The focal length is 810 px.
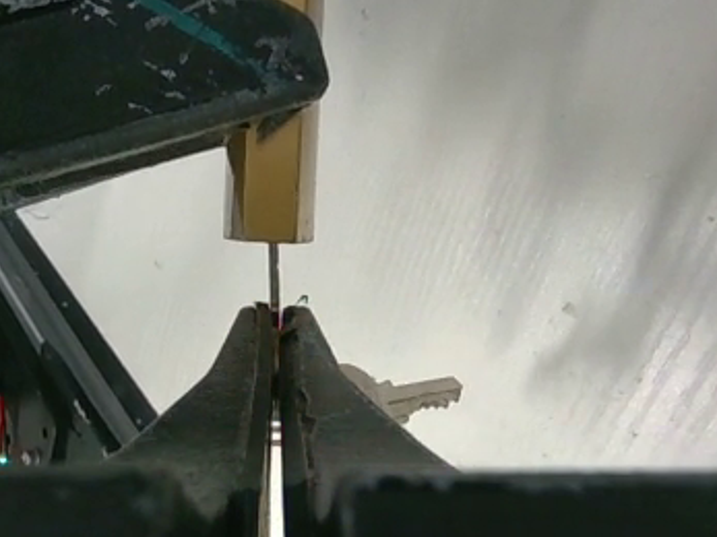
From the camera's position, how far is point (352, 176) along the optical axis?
9.69 inches

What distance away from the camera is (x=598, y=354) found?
0.191 metres

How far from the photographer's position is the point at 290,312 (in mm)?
139

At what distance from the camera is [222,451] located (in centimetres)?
8.2

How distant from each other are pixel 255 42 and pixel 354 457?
0.061 meters

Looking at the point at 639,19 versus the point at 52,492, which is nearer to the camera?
the point at 52,492

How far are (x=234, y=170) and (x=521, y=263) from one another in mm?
101

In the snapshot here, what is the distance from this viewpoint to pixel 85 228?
385 millimetres

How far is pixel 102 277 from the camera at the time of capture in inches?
14.80

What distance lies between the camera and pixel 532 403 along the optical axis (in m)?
0.205

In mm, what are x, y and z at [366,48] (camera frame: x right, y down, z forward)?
(2, -65, 237)

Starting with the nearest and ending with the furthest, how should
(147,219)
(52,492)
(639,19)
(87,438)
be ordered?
1. (52,492)
2. (639,19)
3. (147,219)
4. (87,438)

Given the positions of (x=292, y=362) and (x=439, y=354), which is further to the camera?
(x=439, y=354)

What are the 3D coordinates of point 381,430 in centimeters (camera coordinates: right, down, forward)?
(0.2, 1.8, 9.0)

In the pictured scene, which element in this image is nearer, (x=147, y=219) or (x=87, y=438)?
(x=147, y=219)

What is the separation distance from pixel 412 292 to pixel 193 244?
0.116 meters

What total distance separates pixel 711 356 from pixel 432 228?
0.259 feet

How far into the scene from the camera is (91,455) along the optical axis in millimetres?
386

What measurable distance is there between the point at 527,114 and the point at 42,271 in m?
0.322

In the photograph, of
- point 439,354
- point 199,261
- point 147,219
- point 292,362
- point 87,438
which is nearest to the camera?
point 292,362

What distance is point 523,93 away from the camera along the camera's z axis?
0.200 m

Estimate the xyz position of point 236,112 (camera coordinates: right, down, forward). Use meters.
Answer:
(-0.017, -0.022, 0.113)

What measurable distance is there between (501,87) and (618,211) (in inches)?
1.73
